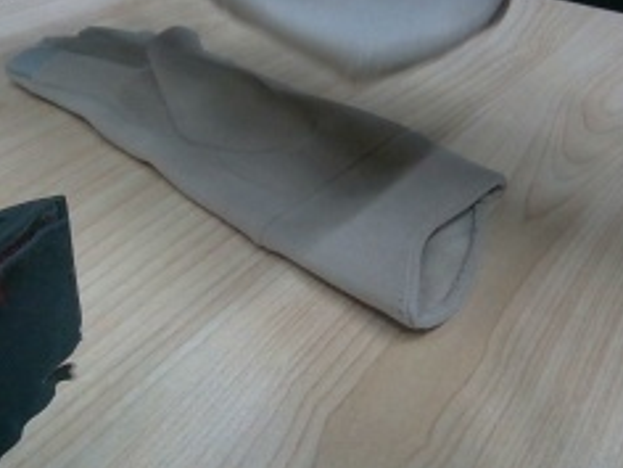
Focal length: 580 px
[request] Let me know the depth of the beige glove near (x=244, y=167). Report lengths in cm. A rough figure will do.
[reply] Approx. 23 cm.
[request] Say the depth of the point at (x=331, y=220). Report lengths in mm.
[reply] Approx. 202 mm.
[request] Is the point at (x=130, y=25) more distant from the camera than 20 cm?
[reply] Yes.
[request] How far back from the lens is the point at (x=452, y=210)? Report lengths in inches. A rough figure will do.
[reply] Approx. 8 in.
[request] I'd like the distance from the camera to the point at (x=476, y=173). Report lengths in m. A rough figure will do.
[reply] Approx. 0.22 m.
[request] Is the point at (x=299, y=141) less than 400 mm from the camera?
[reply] Yes.
